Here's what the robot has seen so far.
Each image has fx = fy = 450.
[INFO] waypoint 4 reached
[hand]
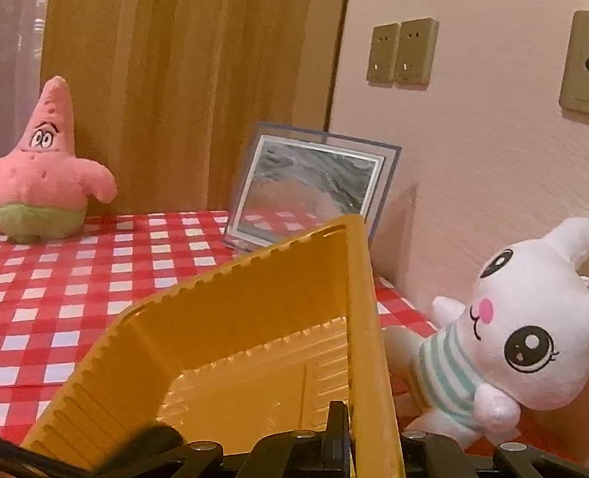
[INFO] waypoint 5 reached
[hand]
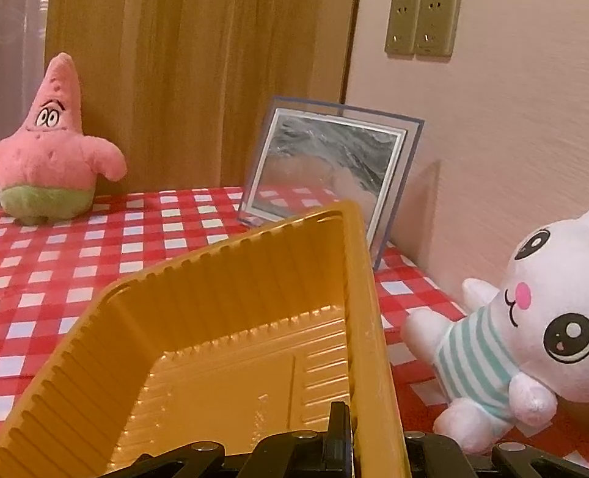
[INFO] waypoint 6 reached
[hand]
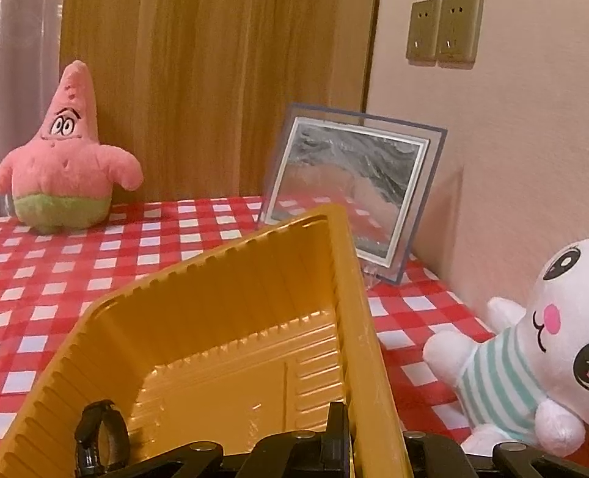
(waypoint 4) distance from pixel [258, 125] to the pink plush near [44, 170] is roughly 30.7 centimeters
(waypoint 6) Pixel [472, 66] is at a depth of 44.0 centimeters.
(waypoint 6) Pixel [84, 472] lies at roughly 18.0 centimeters from the camera.
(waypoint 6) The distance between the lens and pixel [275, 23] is 66.0 centimeters.
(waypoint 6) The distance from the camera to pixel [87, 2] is 58.1 centimeters.
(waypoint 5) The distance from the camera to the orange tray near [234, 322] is 29.0 centimeters.
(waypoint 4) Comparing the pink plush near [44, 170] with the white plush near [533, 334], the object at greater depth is the pink plush.
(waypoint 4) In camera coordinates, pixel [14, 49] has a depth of 126.2 centimeters.
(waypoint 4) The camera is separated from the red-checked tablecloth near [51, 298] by 45.5 centimeters.
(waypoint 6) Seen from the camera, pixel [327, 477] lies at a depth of 7.8 centimeters.
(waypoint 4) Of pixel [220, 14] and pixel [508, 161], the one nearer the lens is pixel [508, 161].
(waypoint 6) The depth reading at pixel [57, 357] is 24.0 centimeters.
